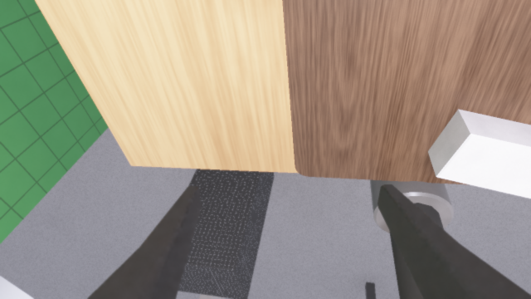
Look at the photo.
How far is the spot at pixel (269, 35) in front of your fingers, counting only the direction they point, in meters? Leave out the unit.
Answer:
0.178
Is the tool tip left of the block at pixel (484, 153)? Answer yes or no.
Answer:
yes
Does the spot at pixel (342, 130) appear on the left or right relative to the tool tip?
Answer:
right
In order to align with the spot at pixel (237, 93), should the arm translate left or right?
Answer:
left
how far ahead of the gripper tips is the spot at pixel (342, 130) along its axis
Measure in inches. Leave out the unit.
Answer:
7.5
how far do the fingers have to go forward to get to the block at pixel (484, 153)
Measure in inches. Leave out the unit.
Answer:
5.0
